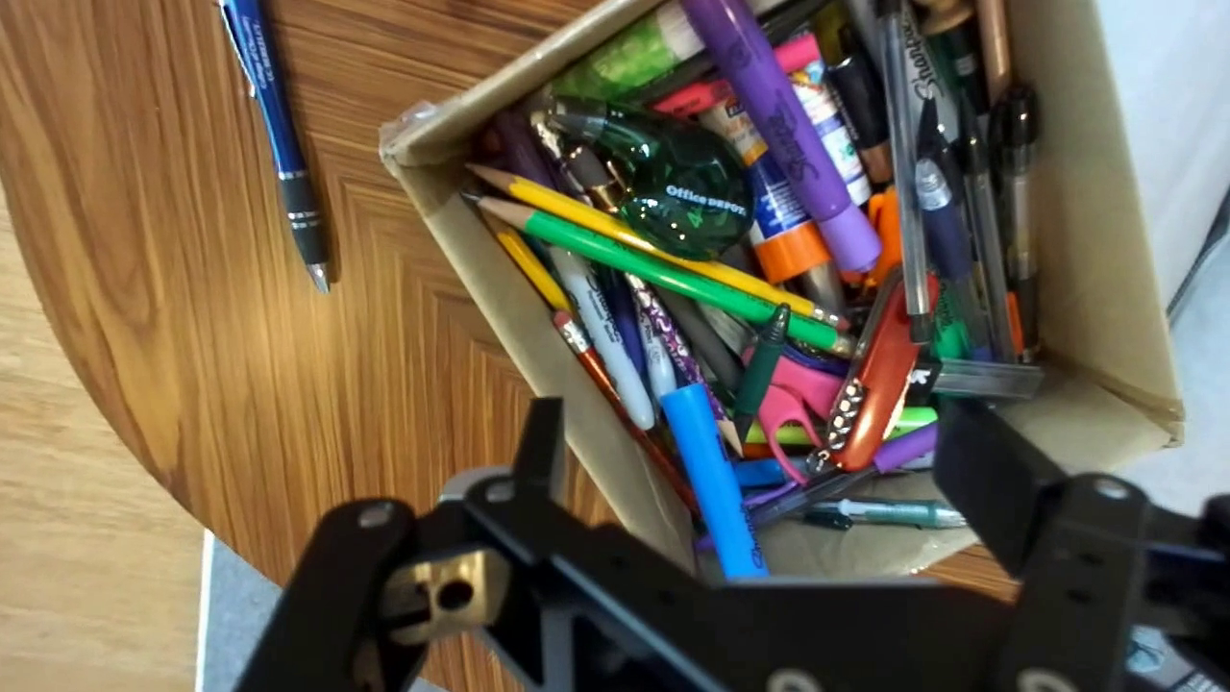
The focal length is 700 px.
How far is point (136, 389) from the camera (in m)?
0.33
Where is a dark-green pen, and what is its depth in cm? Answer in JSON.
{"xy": [771, 339], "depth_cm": 26.7}
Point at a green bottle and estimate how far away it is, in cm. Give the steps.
Position in the image: (685, 205)
Edges: (614, 104), (728, 247)
Apparent size = sqrt((728 - 614)^2 + (247 - 104)^2) = 183 px
Real size: about 6.3 cm
Depth = focal length * real size / apparent size = 700 * 6.3 / 183 = 24.1 cm
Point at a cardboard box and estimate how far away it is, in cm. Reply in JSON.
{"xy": [1103, 416], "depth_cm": 27.9}
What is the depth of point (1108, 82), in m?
0.21
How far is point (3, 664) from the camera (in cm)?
153.9
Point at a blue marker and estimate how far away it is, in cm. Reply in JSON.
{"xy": [685, 405], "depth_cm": 27.2}
